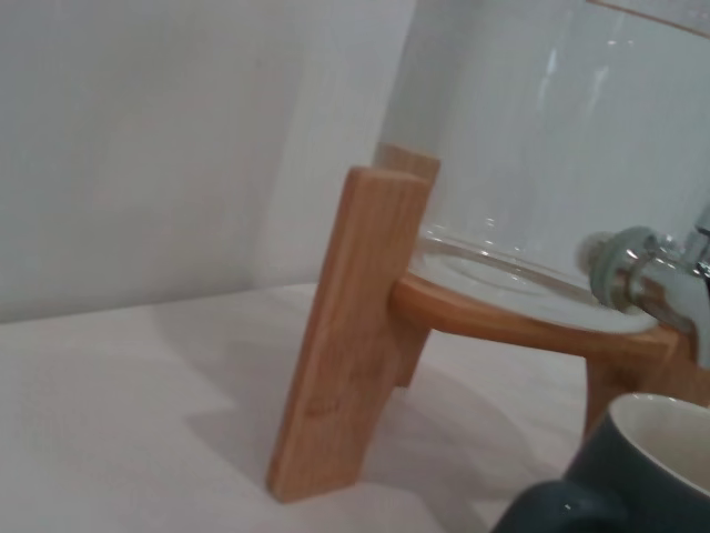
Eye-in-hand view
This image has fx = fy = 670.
The camera sees pixel (628,279) at a depth of 25 cm.
Of pixel (279,26) and pixel (557,473), the more distant from the viewpoint is pixel (279,26).
From where the picture was taken, pixel (43,34) is about 33 cm away.
